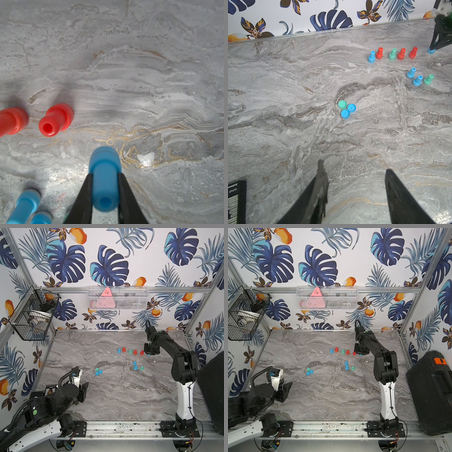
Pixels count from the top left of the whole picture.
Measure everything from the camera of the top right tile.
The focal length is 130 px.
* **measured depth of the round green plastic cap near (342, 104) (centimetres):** 39.2
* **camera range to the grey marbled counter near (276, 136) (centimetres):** 36.3
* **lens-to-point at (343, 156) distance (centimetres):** 32.5
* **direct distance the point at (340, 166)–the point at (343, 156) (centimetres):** 2.1
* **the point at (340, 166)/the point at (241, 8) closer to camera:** point at (340, 166)
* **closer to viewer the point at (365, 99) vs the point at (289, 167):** point at (289, 167)
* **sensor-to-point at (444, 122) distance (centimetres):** 34.5
